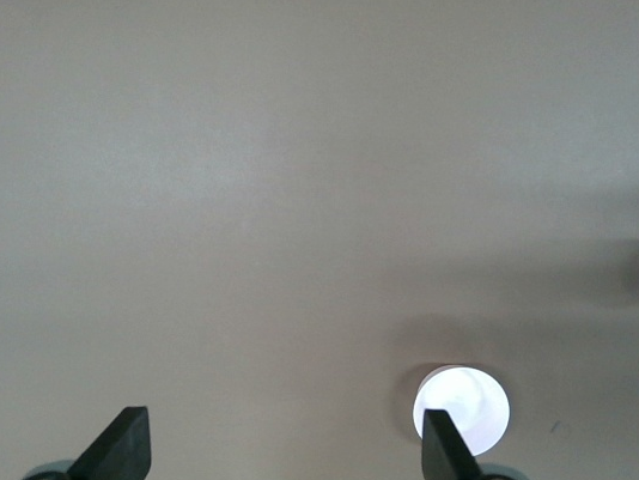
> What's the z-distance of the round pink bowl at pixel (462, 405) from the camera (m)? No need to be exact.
About 0.59 metres from the camera.
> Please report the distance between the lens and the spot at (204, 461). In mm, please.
Roughly 629 millimetres.
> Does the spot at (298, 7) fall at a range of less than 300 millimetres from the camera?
no
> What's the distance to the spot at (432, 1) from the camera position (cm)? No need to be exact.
Roughly 57 centimetres from the viewpoint.
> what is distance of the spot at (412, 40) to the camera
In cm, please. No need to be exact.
Looks like 58 centimetres.
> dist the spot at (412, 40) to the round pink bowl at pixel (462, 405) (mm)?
They're about 466 millimetres apart.
